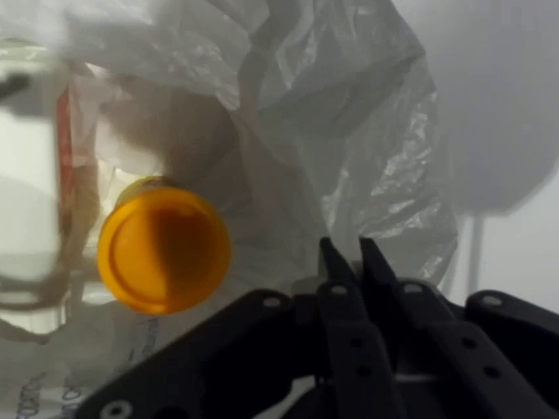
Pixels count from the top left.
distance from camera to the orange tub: 18.3 cm.
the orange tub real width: 5.1 cm.
